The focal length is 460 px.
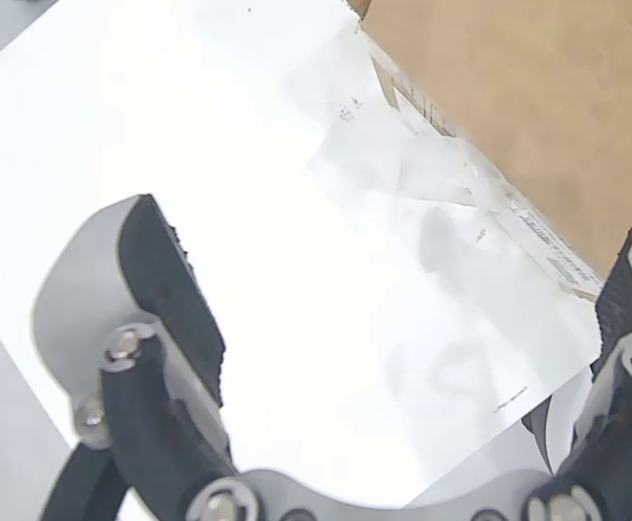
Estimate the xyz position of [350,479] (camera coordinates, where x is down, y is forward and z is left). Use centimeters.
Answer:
(19.8, 43.2, -3.2)

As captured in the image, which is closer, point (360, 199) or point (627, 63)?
point (627, 63)

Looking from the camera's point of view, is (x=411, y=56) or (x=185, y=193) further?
(x=185, y=193)

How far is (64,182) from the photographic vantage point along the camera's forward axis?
1.595 feet

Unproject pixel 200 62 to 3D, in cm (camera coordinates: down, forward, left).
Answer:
(-19.3, 44.8, 11.3)

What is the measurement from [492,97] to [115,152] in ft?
1.257

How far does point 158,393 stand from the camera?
3.27 inches

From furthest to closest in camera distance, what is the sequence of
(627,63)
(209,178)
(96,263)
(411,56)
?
(209,178)
(411,56)
(627,63)
(96,263)

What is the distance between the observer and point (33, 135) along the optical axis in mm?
491

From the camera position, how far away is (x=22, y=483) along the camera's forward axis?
4.099ft

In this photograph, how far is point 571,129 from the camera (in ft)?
0.656

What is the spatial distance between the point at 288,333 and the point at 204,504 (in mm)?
375

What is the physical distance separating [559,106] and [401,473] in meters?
0.349

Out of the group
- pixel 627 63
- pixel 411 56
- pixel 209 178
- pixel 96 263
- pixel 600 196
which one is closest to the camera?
pixel 96 263

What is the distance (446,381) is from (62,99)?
1.527ft

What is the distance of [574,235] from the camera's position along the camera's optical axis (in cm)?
22.7

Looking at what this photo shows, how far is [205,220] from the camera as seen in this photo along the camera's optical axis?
45.4 cm

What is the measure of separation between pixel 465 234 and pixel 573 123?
204 mm

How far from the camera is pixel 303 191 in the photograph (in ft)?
1.413

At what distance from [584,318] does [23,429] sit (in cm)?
133.2

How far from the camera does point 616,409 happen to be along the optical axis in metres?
0.073

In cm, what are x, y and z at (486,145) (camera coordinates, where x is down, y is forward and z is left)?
(-6.3, 23.5, -9.3)

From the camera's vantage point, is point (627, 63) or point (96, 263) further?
point (627, 63)
